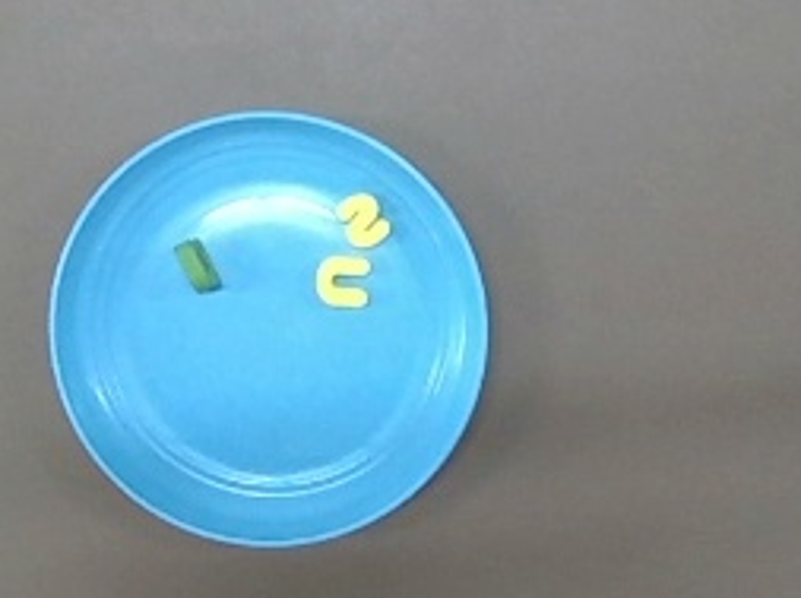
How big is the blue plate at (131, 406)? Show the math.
True span: about 19.7 cm
Edge pixels: (49, 329), (489, 329)
Span in the image = 489 - 49 = 440 px
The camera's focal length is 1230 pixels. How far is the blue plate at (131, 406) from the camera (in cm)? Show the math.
Distance = focal length * true span / span in the image = 1230 * 19.7 / 440 = 55.1 cm
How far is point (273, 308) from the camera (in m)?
0.57
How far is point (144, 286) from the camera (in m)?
0.57
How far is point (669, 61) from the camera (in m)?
0.56
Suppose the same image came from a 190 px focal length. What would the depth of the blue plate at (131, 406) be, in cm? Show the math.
Distance = focal length * true span / span in the image = 190 * 19.7 / 440 = 8.5 cm
